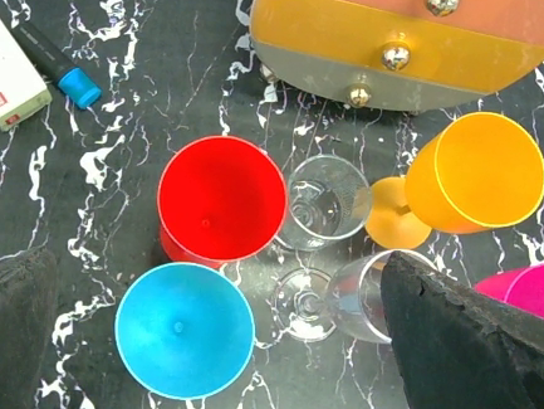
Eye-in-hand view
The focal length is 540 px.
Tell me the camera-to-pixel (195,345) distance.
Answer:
373 millimeters
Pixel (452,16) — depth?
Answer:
387 millimeters
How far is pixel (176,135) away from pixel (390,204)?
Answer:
220 millimeters
